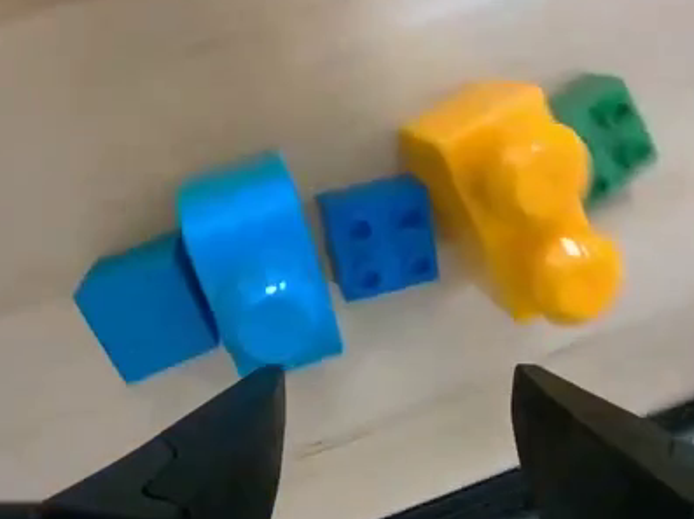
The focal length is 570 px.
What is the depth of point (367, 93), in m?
0.175
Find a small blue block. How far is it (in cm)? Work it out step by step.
Pixel: (374, 212)
Edges: (327, 250), (431, 224)
Size in the image = √((431 - 327)² + (250 - 224)²) = 107 px
Real size ≈ 3.3 cm
Distance from the camera = focal length × real size / size in the image = 570 × 3.3 / 107 = 17.6 cm
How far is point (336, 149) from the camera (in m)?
0.180
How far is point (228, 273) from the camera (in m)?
0.139
